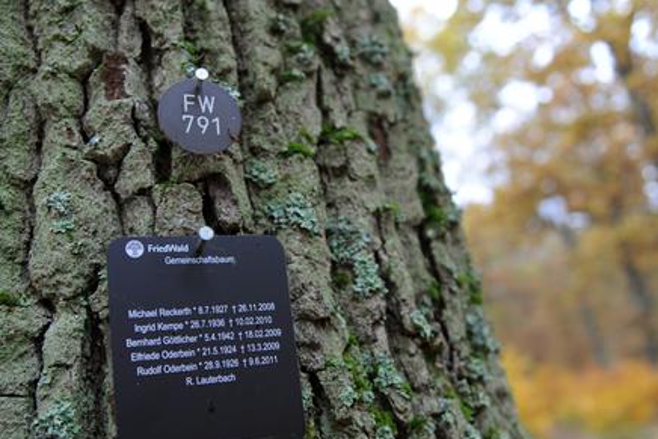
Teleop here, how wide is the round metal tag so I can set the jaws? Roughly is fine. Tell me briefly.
Just about 4 cm.

